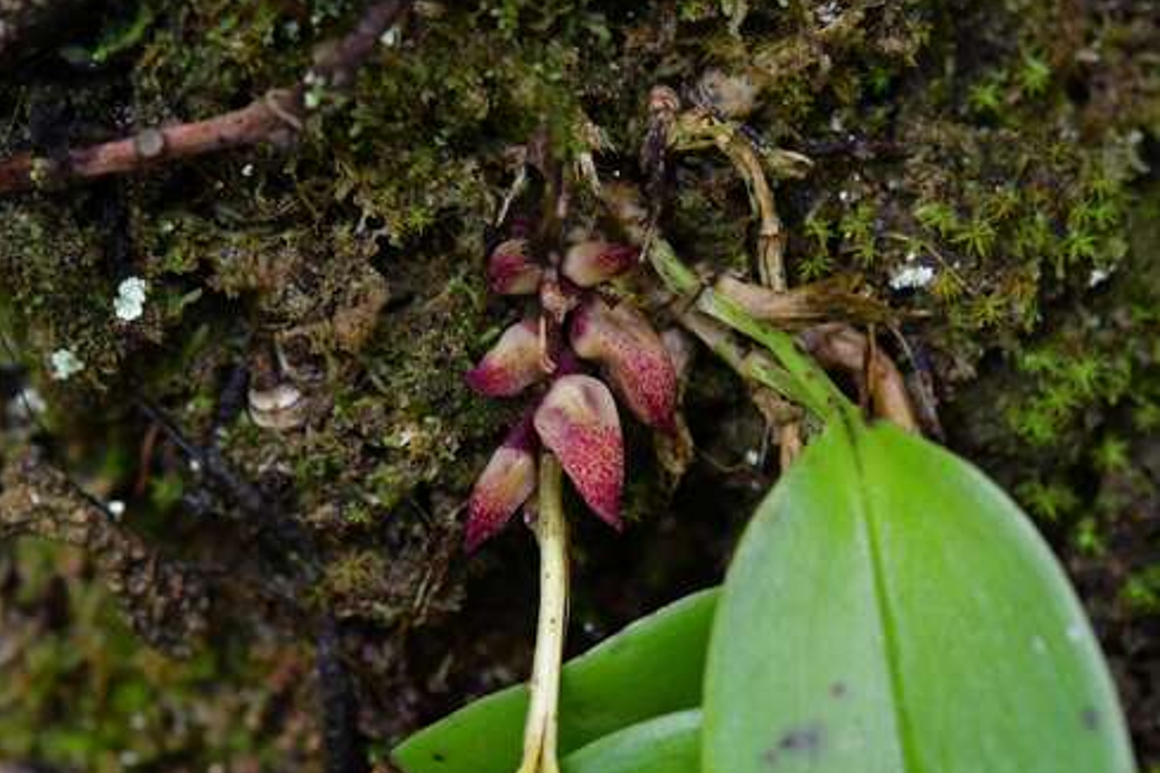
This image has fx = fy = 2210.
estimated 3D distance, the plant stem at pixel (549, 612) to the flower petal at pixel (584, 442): 1.2 centimetres.
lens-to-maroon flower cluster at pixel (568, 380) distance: 15.1 centimetres.
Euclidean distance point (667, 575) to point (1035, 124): 4.5 centimetres.
